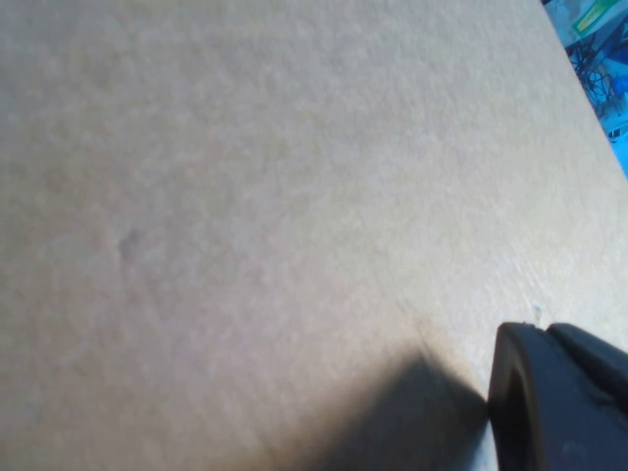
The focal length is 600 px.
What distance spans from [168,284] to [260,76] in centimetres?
4.3

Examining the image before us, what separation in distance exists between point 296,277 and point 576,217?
0.406 ft

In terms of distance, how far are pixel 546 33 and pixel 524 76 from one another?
44 millimetres

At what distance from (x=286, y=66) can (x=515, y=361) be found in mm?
67

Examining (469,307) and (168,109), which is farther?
(469,307)

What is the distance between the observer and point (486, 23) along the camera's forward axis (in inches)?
7.15

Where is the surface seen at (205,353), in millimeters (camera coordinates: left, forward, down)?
(16, 86, 16)

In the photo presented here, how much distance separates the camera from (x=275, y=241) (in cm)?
9.9

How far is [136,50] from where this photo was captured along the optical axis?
0.298 feet

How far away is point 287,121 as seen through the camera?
10.8 centimetres

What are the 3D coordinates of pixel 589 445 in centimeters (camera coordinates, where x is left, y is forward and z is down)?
(-3.5, 7.8, 2.6)

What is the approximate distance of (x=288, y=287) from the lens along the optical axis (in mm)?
98

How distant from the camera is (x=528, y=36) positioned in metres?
0.21

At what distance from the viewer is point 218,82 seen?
0.10 m

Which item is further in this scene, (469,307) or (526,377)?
(469,307)

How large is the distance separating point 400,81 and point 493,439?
0.261 feet

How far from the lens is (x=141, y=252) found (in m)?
0.08

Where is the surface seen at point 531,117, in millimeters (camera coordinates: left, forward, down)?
(-67, 187, -39)

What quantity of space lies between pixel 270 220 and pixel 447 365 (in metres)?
0.05

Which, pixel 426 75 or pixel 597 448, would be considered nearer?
pixel 597 448

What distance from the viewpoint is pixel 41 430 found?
0.07 meters
